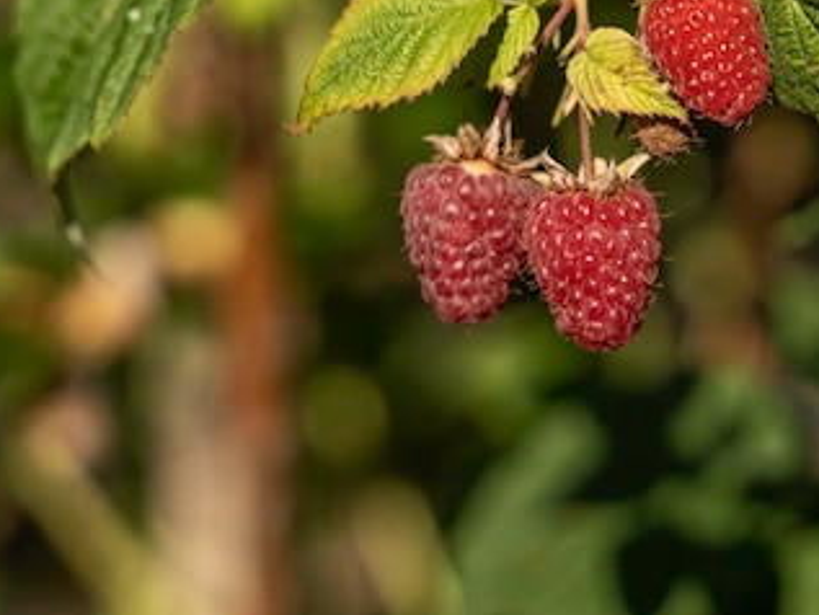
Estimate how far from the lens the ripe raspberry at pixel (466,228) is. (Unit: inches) The ripe raspberry at pixel (466,228) sits about 15.0 inches away.
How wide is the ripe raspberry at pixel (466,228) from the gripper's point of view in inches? About 0.6 inches, judging by the image.
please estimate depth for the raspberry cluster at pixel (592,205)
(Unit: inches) 15.1 inches or so.
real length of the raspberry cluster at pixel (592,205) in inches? close to 2.3 inches
